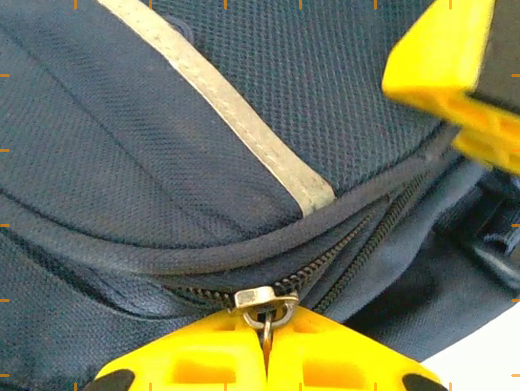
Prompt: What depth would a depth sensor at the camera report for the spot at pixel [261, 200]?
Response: Somewhere near 0.08 metres.

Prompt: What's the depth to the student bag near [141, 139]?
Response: About 0.08 metres.

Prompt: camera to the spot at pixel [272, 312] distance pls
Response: Depth: 0.08 metres.

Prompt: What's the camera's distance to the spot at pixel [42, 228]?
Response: Its depth is about 0.08 metres.

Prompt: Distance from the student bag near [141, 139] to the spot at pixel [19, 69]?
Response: Roughly 0.04 metres.

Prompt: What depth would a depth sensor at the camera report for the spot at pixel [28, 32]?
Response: 0.09 metres or so.

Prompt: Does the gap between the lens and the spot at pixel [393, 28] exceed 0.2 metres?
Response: no

